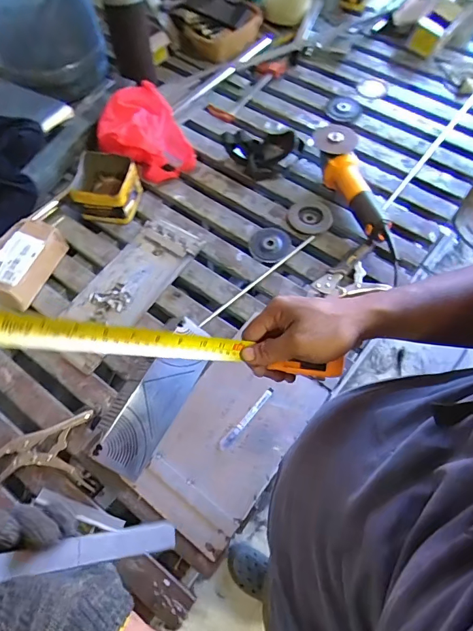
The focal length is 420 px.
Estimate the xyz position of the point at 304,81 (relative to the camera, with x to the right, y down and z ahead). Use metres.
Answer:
(0.178, -0.609, 1.083)

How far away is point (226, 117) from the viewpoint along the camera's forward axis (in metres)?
1.067

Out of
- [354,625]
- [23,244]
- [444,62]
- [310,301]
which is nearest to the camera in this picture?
[354,625]

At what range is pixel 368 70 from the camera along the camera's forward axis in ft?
3.504

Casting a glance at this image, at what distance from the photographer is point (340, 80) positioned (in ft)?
3.513

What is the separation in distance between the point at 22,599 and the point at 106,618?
66 millimetres

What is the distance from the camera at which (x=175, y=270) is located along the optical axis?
85.8 cm

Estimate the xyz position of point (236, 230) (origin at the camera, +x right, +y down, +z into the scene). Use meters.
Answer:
(0.001, -0.186, 0.907)

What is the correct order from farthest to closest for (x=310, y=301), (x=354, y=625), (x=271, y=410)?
(x=271, y=410), (x=310, y=301), (x=354, y=625)

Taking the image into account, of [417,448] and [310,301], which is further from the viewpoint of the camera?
[310,301]

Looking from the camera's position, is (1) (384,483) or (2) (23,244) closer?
(1) (384,483)

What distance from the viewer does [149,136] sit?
3.053ft

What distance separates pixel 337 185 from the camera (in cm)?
90.2

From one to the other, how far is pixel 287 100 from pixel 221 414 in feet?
2.700

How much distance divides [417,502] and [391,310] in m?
0.178

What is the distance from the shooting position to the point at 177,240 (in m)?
0.882

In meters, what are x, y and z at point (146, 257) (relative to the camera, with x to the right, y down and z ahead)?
(-0.191, -0.123, 0.877)

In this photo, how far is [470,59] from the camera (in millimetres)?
1006

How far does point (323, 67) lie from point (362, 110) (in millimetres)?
184

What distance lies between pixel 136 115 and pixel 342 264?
555 millimetres

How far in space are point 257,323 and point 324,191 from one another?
0.586 meters

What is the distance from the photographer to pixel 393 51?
1.061m

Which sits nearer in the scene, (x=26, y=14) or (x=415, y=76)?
(x=26, y=14)
